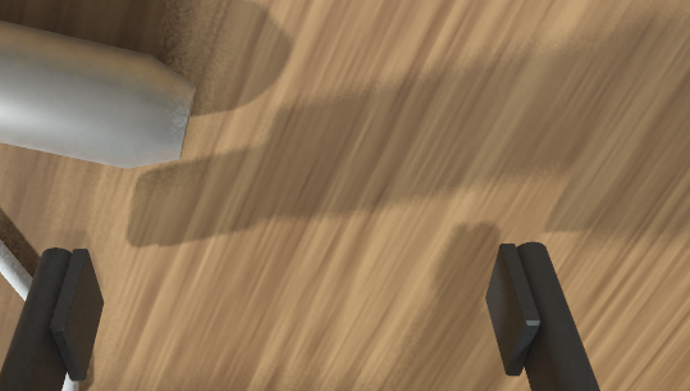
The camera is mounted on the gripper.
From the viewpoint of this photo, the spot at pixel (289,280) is 5 inches away.
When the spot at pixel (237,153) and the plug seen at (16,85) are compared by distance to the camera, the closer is the plug seen at (16,85).
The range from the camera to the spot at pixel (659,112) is 5 inches.
